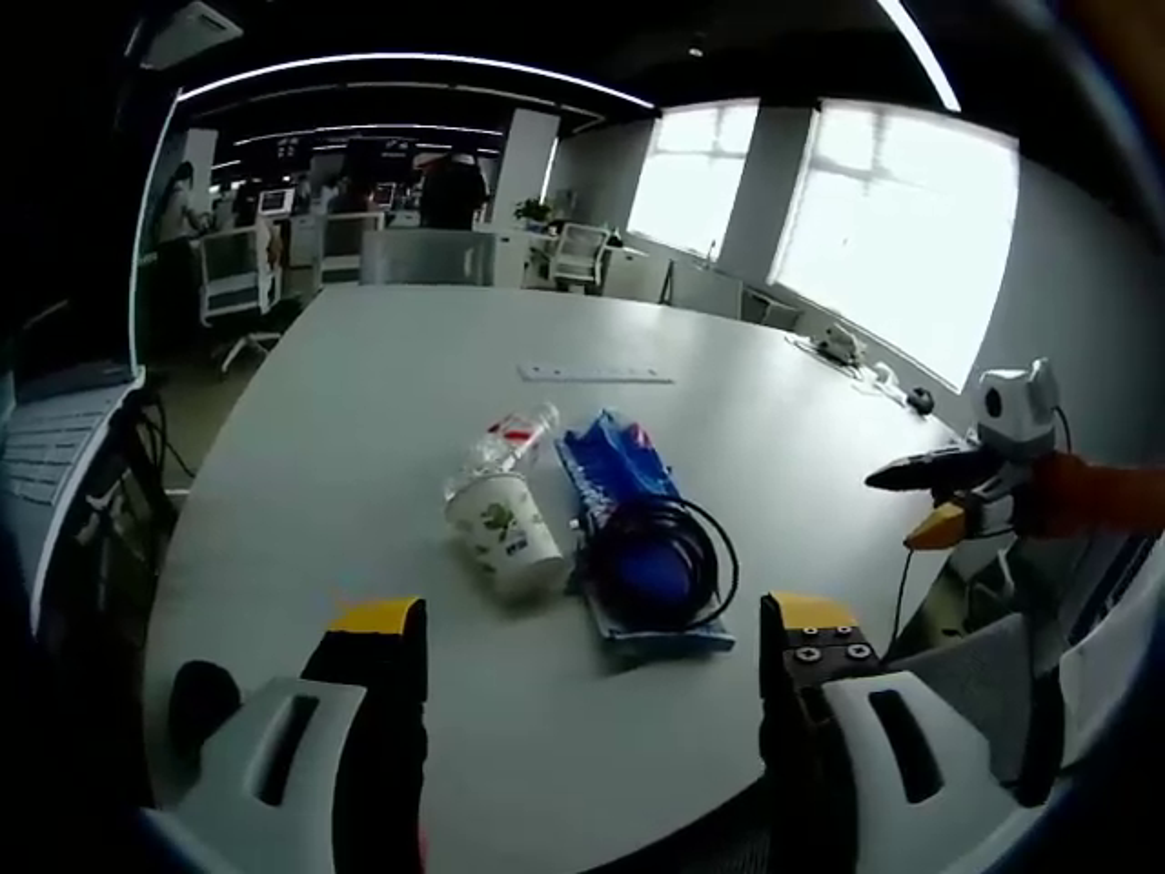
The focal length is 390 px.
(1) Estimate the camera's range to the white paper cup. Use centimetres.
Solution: 26.3 centimeters
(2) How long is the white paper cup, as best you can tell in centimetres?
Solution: 9.8 centimeters
